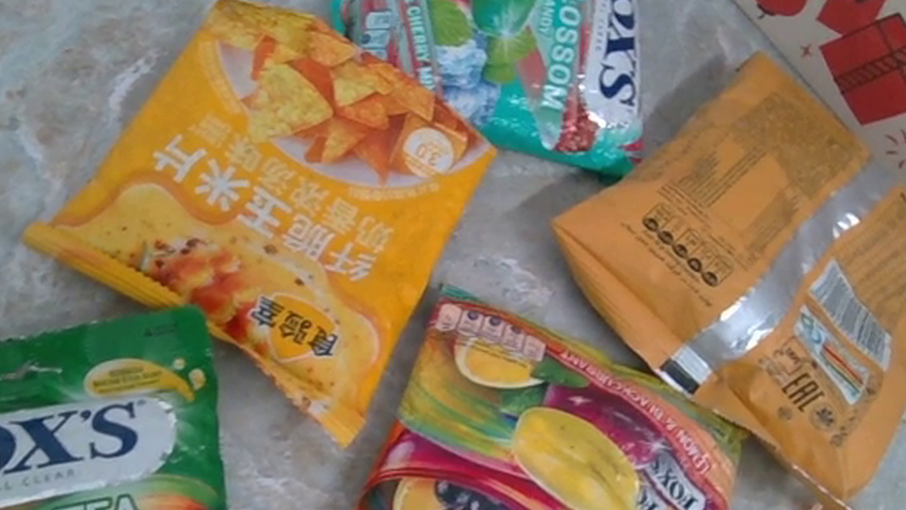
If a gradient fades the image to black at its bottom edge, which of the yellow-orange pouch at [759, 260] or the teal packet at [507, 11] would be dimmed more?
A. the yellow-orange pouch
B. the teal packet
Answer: A. the yellow-orange pouch
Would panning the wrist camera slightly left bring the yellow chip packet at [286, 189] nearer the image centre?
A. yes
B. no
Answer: A. yes
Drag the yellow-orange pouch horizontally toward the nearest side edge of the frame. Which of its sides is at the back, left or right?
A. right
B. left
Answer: B. left
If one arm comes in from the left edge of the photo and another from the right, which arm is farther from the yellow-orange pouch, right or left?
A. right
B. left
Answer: B. left
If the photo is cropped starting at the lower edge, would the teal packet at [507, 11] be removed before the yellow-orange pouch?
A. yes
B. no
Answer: B. no
